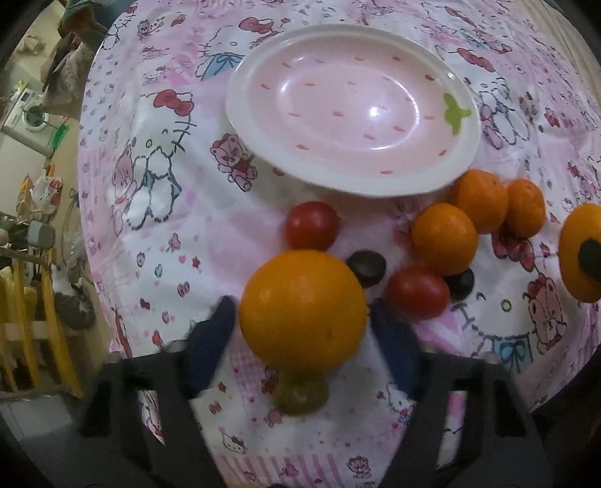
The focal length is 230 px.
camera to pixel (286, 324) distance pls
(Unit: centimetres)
8.8 cm from the camera.
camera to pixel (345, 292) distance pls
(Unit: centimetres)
9.7 cm from the camera.
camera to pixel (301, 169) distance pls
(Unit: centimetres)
12.2 cm from the camera.
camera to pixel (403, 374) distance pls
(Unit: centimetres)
6.8 cm from the camera.
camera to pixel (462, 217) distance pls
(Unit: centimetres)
10.6 cm from the camera.
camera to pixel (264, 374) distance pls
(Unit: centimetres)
12.1 cm from the camera.
